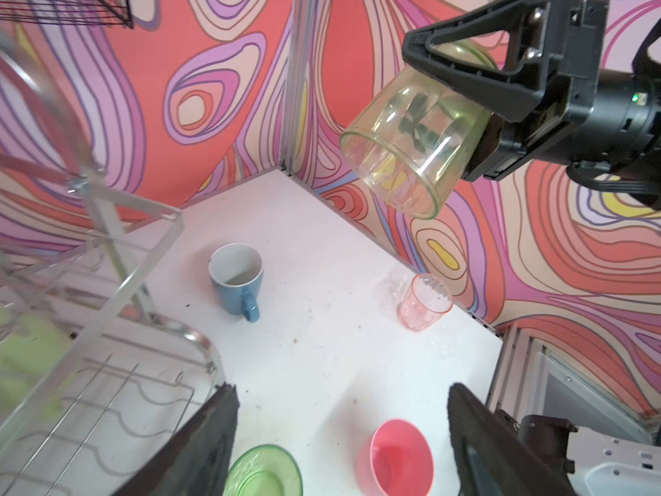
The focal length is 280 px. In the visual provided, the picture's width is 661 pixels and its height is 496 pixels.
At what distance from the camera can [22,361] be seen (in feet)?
0.942

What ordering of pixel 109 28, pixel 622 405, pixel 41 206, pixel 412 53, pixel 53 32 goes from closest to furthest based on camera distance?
pixel 412 53
pixel 53 32
pixel 109 28
pixel 41 206
pixel 622 405

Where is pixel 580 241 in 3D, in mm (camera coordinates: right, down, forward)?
(439, -11, 467)

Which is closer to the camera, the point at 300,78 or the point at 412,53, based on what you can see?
the point at 412,53

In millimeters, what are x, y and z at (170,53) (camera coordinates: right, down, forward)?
(-279, -316, 490)

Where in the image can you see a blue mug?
(237, 279)

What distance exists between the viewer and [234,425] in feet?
0.315

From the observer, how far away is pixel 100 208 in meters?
0.204

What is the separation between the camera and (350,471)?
1.283ft

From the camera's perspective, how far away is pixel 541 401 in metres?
0.516

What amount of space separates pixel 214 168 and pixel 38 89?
0.558 metres

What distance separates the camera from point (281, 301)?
1.764 ft

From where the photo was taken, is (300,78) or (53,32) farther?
(300,78)

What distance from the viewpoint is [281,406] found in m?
0.426

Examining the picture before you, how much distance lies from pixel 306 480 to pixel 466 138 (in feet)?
1.398

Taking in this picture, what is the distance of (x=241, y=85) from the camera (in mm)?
622

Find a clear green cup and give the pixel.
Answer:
[412, 142]

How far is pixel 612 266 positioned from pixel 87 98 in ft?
2.934

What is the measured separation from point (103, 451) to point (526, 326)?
76.5 centimetres
